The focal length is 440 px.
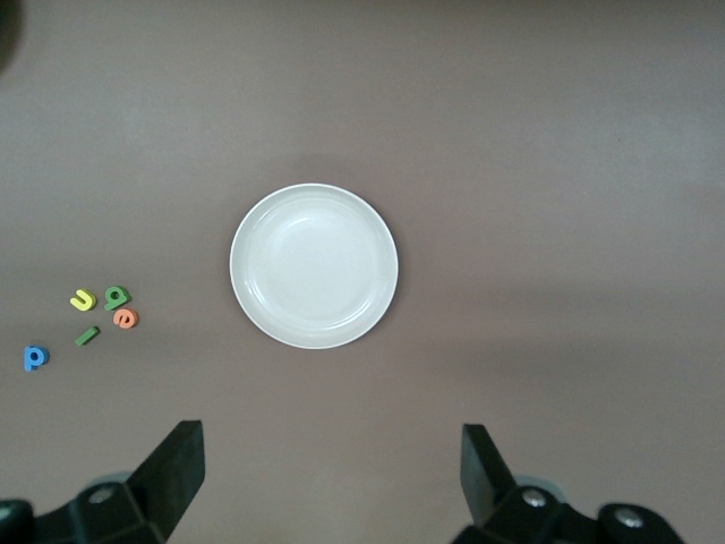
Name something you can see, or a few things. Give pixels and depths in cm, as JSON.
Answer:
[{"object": "beige plate", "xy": [314, 265], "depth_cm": 53.9}]

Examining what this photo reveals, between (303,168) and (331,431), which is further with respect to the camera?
(331,431)

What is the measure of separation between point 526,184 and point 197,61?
1.346 feet

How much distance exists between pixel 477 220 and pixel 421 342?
16.7 cm

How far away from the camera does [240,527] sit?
611 millimetres

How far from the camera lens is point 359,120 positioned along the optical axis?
1.679 feet

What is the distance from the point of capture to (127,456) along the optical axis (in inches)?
23.43

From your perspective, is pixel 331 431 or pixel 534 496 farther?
pixel 331 431

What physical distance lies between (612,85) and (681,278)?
0.249 metres

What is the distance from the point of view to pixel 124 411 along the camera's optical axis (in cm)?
58.4

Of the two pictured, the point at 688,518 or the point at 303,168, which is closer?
the point at 303,168

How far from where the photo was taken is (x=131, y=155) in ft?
1.717

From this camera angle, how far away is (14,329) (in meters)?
0.565

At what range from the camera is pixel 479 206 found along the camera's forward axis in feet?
1.729

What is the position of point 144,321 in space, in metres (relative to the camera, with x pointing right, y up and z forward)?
(-0.284, -0.061, 0.561)

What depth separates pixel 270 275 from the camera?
0.541 meters

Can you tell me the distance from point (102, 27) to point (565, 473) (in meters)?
0.799

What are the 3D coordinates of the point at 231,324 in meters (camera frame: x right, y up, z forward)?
(-0.171, -0.065, 0.559)
